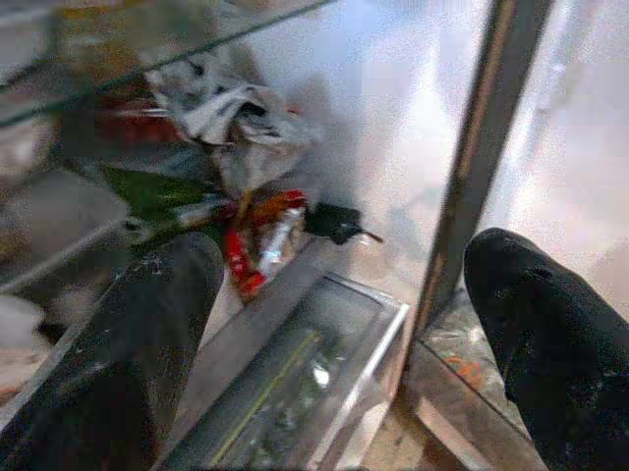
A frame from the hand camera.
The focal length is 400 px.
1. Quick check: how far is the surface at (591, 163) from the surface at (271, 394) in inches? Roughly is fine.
16
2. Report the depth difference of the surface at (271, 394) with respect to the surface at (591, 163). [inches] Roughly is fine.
6
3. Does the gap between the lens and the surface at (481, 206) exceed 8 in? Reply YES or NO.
YES
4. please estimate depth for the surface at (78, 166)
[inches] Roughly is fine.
14
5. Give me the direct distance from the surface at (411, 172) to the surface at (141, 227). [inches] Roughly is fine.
11
